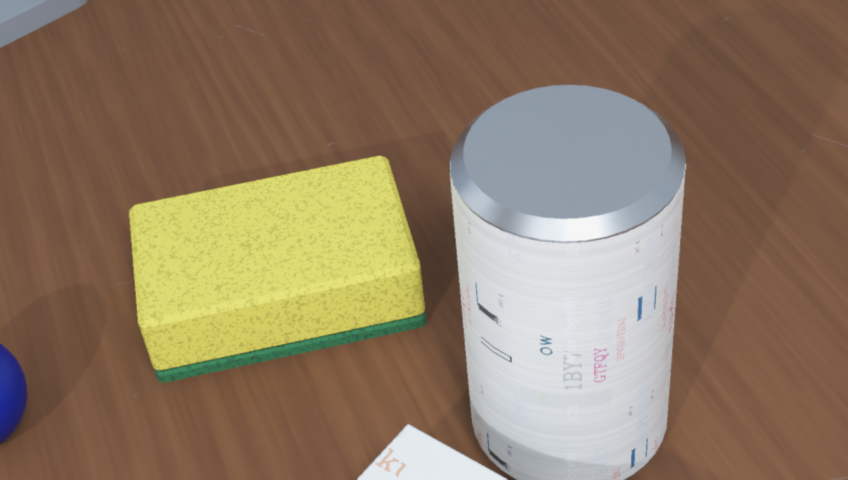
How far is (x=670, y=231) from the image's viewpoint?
372 millimetres

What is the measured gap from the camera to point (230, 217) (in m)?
0.500

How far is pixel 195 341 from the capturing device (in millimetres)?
475

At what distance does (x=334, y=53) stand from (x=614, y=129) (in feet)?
0.882

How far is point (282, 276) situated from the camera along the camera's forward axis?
0.475 metres

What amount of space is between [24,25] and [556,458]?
0.373 meters

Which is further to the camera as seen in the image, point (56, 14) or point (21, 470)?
point (56, 14)

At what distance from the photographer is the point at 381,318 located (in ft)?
1.598

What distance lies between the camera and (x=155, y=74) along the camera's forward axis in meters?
0.624

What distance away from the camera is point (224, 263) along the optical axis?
0.482 m

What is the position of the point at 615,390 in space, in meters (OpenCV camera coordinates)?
(0.057, 0.045, 0.401)

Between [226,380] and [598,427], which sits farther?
[226,380]

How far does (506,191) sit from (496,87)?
0.782 feet

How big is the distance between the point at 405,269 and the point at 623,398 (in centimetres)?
10.3

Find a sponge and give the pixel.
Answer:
[274, 268]

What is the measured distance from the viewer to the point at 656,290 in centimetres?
38.2

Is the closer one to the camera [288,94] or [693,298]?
[693,298]

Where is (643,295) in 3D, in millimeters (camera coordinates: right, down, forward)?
(62, 16, 378)
